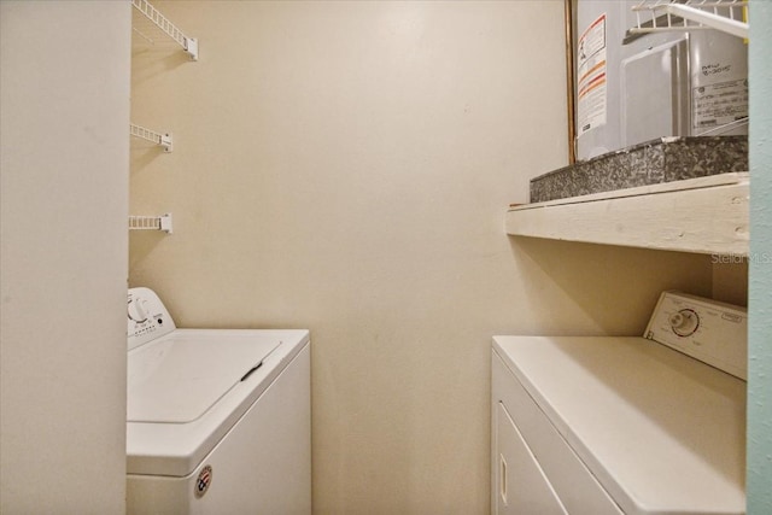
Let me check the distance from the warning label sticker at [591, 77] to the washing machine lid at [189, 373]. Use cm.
139.7 cm
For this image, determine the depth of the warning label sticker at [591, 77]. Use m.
1.115 m
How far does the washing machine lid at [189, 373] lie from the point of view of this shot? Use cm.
106.2 cm
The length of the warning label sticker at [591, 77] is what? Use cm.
31.9 cm
